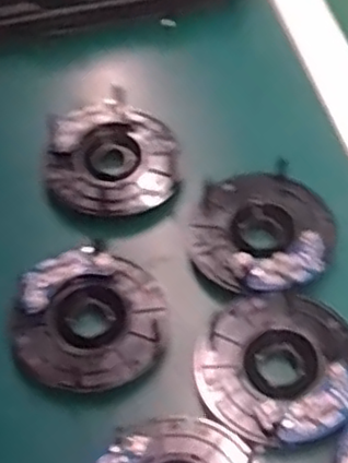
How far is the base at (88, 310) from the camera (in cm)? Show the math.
Edges: (9, 319), (167, 319)
Actual span ≈ 10.2 cm
Span in the image = 167 - 9 = 158 px
Focal length ≈ 730 px
Depth = focal length · actual span / span in the image = 730 · 10.2 / 158 = 47.1 cm
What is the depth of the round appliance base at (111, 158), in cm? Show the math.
Edges: (46, 151), (179, 151)
Actual span ≈ 10.0 cm
Span in the image = 179 - 46 = 133 px
Depth = focal length · actual span / span in the image = 730 · 10.0 / 133 = 54.9 cm
